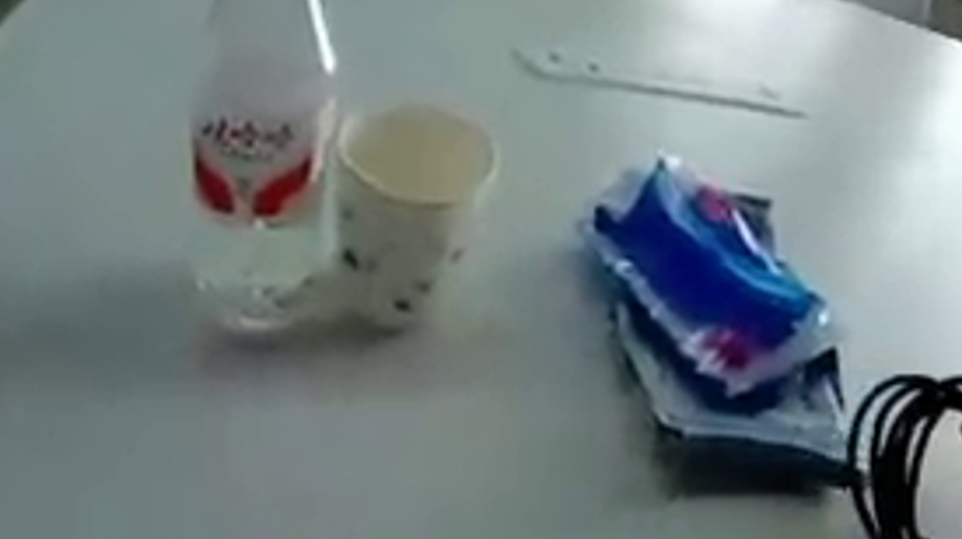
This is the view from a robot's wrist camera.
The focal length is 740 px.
- Tell me the width of the white paper cup in the real world.
- About 5.5 cm.
- Please, the length of the white paper cup?
- Looks like 9.6 cm.
- Estimate depth: the white paper cup.
- Maybe 32.6 cm.
